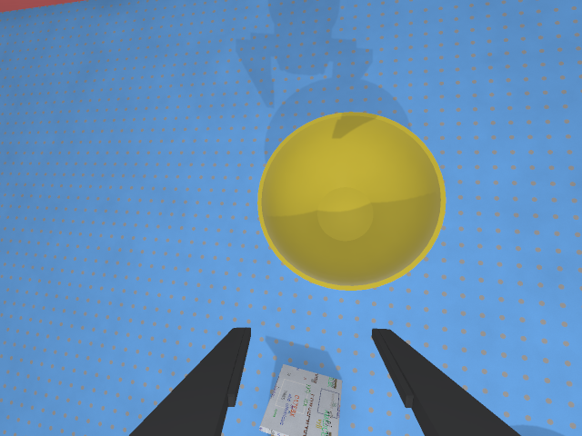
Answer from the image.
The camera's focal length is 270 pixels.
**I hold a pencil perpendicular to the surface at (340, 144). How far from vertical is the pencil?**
approx. 63 deg

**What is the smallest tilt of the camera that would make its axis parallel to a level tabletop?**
approx. 75 deg

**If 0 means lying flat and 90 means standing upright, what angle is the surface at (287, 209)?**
approx. 56 deg

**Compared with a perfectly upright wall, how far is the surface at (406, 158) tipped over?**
approx. 17 deg

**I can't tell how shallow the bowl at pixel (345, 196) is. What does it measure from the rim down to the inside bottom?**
approx. 8.1 centimeters

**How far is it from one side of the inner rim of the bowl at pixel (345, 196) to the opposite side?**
approx. 15.4 centimeters

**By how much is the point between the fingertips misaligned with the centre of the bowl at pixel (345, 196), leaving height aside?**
approx. 9.0 centimeters

